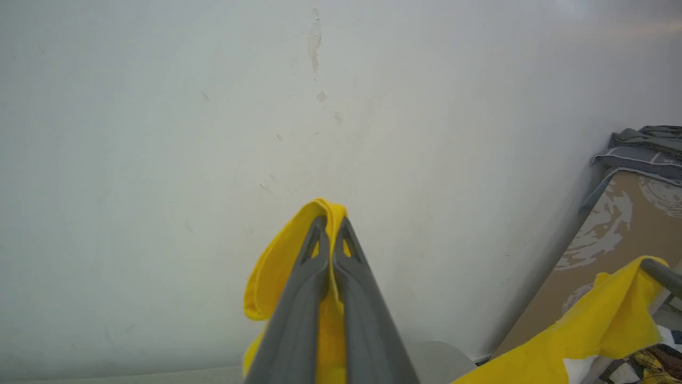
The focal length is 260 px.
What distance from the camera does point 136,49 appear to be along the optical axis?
0.35 metres

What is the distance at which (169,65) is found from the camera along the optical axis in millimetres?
374

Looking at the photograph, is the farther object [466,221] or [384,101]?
[466,221]

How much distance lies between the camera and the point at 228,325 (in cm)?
53.3

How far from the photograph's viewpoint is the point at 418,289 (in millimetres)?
676

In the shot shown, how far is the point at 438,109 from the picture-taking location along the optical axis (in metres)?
0.54

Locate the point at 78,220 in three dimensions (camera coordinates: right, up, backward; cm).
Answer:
(-39.6, -5.4, -38.5)

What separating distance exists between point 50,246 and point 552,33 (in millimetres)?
1059

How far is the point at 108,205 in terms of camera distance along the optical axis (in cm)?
39.2

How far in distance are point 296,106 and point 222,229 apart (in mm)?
249

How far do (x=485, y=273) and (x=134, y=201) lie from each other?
0.85 metres

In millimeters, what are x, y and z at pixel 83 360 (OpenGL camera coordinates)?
(-476, -326, -458)

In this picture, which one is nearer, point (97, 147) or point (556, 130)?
point (97, 147)

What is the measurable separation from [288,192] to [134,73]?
28.5cm

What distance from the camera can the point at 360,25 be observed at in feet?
1.49

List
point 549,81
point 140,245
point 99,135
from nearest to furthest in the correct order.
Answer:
point 99,135
point 140,245
point 549,81

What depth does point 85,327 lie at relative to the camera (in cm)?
44.3

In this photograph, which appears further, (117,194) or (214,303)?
(214,303)

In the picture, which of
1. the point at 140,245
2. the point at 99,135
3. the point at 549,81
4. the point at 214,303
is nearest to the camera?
the point at 99,135

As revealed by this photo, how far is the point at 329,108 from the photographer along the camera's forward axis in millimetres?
468

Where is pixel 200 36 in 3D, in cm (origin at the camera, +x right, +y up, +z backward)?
(-20.3, 21.7, -37.8)

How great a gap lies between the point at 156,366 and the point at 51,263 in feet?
0.92

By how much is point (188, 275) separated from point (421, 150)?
0.51 meters
